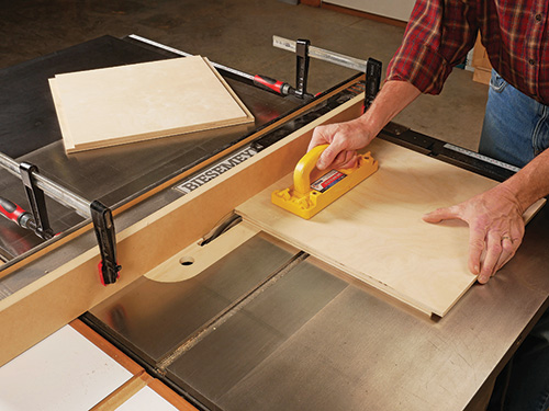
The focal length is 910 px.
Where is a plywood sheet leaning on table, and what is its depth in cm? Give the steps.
Pixel: (389, 227)
Edge pixels: (237, 209), (538, 207)
Size in pixels = sqrt((538 - 237)^2 + (209 - 207)^2) = 301 px
Physical size: about 51.0 cm
Depth = focal length * physical size / size in pixels = 910 * 51.0 / 301 = 154.2 cm
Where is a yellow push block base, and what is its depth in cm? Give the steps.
Pixel: (321, 186)
Edge pixels: (273, 203), (377, 161)
Size in pixels = sqrt((377 - 273)^2 + (203 - 161)^2) = 112 px
Physical size: about 19.5 cm
Depth = focal length * physical size / size in pixels = 910 * 19.5 / 112 = 158.4 cm
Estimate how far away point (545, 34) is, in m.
1.651
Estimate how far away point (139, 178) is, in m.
1.744
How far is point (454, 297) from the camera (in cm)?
140.6
